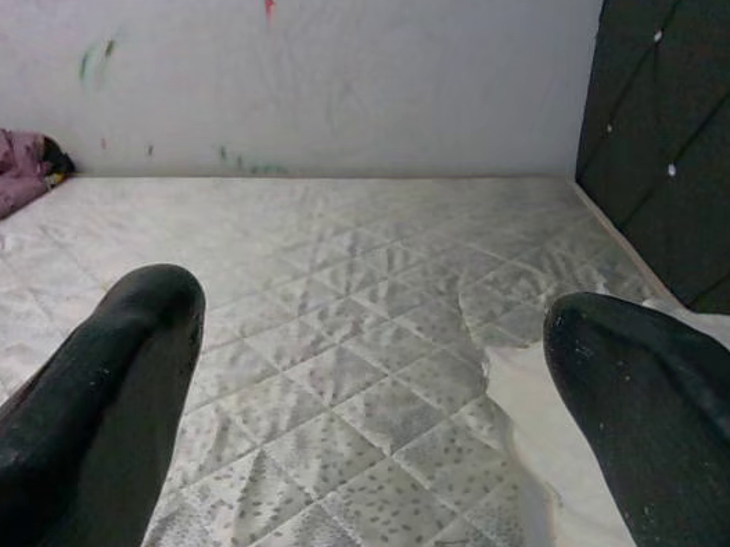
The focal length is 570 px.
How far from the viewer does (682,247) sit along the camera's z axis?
842 mm

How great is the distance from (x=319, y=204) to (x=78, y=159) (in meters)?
0.665

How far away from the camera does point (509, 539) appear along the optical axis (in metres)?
0.516

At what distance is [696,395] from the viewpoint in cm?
6.6

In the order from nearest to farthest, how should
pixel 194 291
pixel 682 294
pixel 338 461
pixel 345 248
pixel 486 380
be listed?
1. pixel 194 291
2. pixel 338 461
3. pixel 486 380
4. pixel 682 294
5. pixel 345 248

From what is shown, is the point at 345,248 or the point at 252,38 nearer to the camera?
the point at 345,248

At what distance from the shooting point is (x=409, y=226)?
1.101 metres

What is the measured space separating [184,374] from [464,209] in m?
1.101

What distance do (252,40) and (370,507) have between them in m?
1.048

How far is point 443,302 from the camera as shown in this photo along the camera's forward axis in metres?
0.863

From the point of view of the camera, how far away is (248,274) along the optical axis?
0.938 m

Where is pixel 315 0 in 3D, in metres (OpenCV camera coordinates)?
(-0.108, -0.584, 1.186)

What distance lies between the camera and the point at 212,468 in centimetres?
58.1

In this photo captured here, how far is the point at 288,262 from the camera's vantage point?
0.976 meters

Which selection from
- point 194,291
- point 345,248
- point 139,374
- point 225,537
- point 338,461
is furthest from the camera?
point 345,248

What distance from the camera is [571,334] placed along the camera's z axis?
9.4 centimetres

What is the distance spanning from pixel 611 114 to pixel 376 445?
83.2 centimetres

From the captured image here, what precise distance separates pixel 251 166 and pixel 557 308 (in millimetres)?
1337

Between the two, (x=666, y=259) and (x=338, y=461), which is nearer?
(x=338, y=461)

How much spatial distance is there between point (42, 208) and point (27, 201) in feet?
0.162

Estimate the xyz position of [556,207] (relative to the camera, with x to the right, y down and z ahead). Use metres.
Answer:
(0.392, -0.137, 1.162)

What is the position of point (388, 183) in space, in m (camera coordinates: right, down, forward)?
(0.053, -0.209, 1.302)

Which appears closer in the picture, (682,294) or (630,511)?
(630,511)
